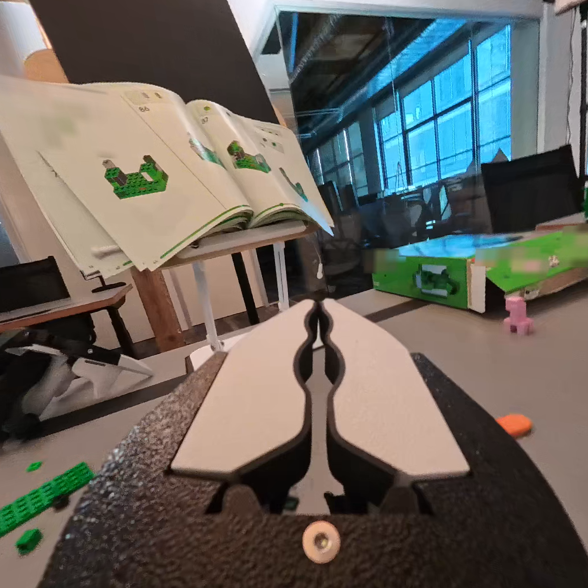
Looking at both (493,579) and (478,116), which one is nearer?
(493,579)

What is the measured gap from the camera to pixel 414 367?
86 millimetres

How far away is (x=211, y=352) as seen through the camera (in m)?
0.493

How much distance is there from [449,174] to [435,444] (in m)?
5.325

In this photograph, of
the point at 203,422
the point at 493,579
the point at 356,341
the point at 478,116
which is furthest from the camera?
the point at 478,116

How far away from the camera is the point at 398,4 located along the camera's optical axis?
2.782 metres

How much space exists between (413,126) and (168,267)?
565.4 cm

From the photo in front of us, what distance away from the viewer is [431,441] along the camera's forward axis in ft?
0.211

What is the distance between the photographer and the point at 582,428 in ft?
0.608

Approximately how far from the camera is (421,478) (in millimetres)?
57

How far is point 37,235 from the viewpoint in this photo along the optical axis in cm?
322.5

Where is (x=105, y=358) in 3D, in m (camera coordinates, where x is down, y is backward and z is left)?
(0.087, -0.409, 0.235)

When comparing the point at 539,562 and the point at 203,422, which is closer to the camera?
the point at 539,562

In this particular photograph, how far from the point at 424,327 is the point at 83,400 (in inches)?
18.33

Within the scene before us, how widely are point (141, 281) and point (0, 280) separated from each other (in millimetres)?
808

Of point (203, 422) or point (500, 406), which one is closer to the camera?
point (203, 422)

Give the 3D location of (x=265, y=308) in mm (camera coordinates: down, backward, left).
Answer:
(228, -3961, 321)

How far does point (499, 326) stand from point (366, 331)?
1.148 feet

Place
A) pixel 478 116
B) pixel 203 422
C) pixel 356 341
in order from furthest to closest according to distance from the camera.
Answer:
1. pixel 478 116
2. pixel 356 341
3. pixel 203 422

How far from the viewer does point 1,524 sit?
0.224m

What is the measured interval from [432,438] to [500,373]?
10.39 inches

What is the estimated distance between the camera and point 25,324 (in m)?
1.365

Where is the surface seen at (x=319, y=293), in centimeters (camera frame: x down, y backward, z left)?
(3.6, -388.6, -35.1)
